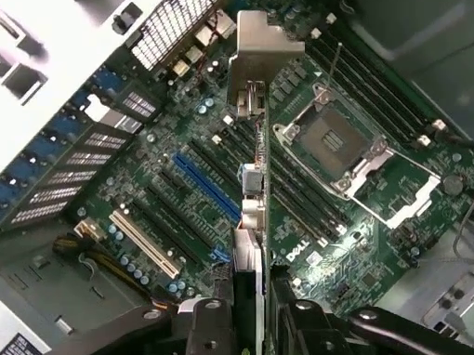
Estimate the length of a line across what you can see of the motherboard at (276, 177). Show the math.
Actual span ~ 30.8 cm
Edge pixels: (166, 290), (387, 66)
Span in the image = sqrt((387 - 166)**2 + (290 - 66)**2) = 315 px
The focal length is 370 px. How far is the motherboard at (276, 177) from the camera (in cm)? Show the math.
Distance from the camera = focal length * actual span / span in the image = 370 * 30.8 / 315 = 36.2 cm
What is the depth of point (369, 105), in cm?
35.5
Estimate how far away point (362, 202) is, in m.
0.36
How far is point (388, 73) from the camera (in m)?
0.36
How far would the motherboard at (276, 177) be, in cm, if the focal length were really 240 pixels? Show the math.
Distance from the camera = focal length * actual span / span in the image = 240 * 30.8 / 315 = 23.5 cm
